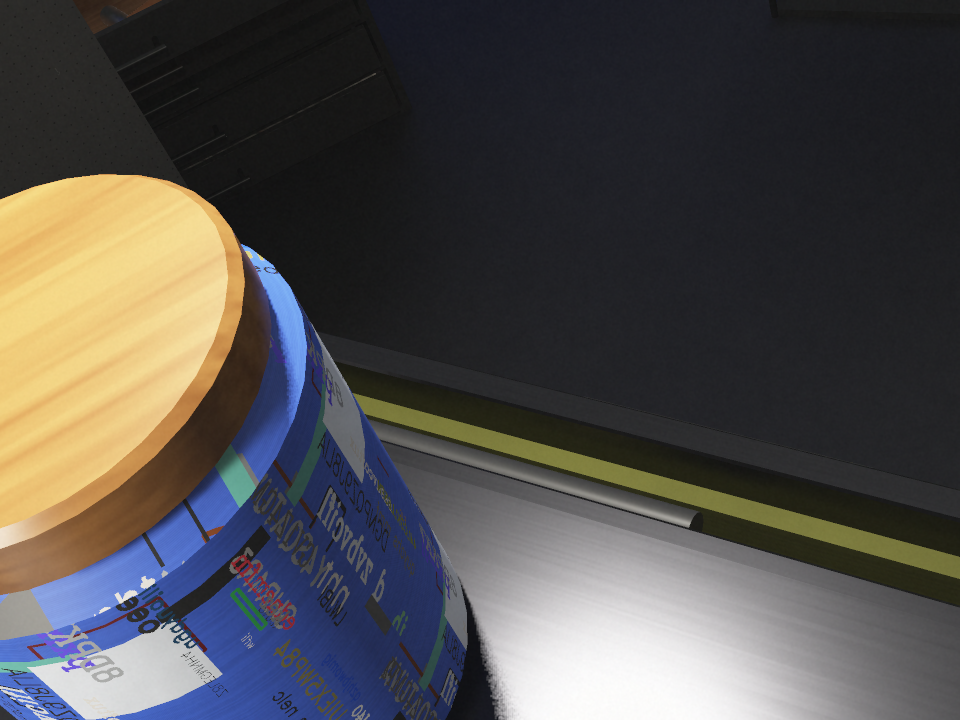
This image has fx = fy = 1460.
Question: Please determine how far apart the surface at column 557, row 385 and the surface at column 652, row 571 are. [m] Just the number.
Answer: 1.57

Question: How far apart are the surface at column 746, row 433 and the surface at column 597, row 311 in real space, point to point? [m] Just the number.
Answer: 0.29

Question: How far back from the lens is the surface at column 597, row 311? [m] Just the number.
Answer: 1.94

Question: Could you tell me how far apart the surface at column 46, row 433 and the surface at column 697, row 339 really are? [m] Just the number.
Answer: 1.67

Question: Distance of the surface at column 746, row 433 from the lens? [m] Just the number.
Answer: 1.75

